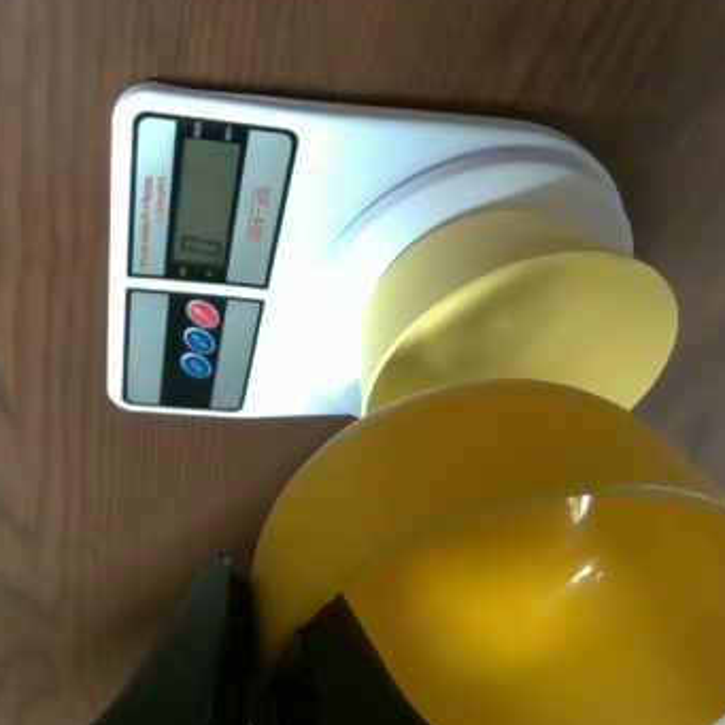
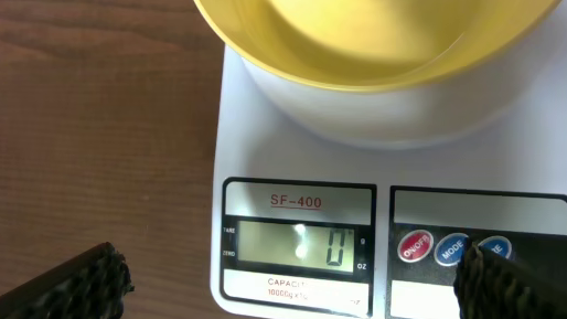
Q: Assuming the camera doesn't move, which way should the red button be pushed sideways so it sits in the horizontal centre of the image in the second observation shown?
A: Left
